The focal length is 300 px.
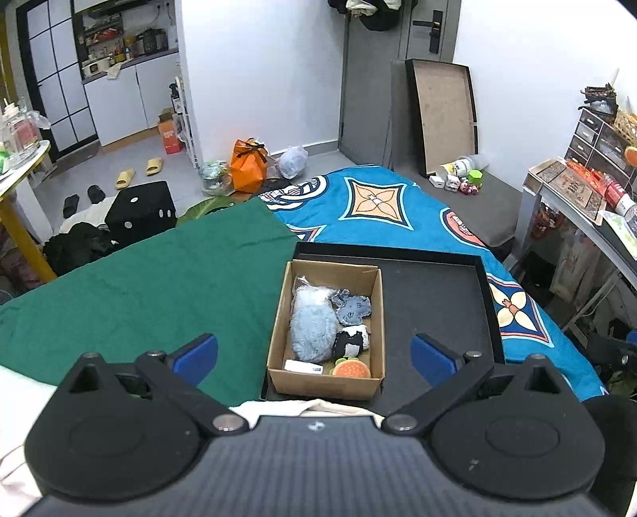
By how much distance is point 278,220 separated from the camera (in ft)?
2.40

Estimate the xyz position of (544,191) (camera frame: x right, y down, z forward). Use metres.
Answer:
(0.492, -0.157, 0.477)

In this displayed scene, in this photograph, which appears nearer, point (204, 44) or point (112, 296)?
point (112, 296)

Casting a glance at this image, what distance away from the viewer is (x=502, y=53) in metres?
0.70

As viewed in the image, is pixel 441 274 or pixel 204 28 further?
pixel 204 28

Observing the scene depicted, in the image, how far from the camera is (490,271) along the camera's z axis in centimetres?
59.7

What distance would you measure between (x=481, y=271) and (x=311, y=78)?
4.928ft

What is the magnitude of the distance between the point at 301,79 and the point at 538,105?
1.28 meters

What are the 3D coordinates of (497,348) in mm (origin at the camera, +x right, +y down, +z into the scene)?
(341, 157, 459)

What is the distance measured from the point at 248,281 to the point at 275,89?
1.34 meters

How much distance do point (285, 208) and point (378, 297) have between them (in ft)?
1.30

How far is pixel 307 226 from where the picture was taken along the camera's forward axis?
2.347 ft

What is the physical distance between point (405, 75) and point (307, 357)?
0.88 m

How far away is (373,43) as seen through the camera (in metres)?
1.24

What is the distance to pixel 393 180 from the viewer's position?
33.03 inches

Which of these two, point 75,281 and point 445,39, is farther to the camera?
point 445,39

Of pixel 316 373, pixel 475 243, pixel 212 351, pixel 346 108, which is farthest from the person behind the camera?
pixel 346 108

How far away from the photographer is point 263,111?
1.51 m

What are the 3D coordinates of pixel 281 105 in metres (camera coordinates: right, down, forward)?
(-0.193, -0.925, 1.547)

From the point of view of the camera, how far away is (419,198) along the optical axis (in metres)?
0.79

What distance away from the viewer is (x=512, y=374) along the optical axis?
7.4cm

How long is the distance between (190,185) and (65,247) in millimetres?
859

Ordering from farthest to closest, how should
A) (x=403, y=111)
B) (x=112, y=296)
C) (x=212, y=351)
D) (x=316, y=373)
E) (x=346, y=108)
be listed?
1. (x=346, y=108)
2. (x=403, y=111)
3. (x=112, y=296)
4. (x=316, y=373)
5. (x=212, y=351)
